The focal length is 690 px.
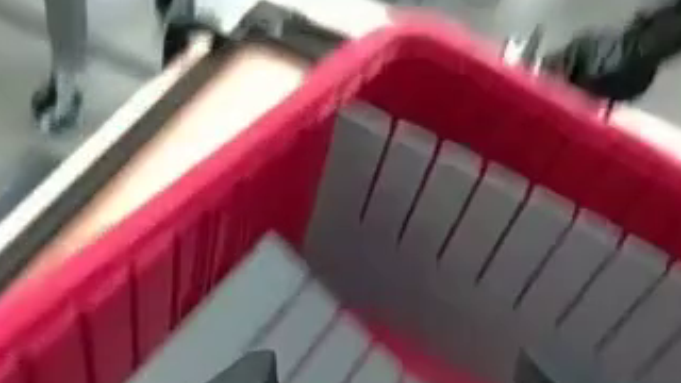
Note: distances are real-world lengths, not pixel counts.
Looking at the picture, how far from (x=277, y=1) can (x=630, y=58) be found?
1.397ft

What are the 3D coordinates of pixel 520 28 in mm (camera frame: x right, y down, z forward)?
(662, -596, 2608)

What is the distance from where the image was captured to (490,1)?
269.0 centimetres

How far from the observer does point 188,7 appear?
209.4 cm

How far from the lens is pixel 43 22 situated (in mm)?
2045

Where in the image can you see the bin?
(143, 254)

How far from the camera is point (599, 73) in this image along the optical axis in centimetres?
65.8

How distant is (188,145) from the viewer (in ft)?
2.238

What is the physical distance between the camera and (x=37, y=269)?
1.784 feet

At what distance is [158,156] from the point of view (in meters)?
0.664

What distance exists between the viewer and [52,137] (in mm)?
1729

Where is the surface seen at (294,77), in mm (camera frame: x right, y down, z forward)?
(-52, -127, 795)
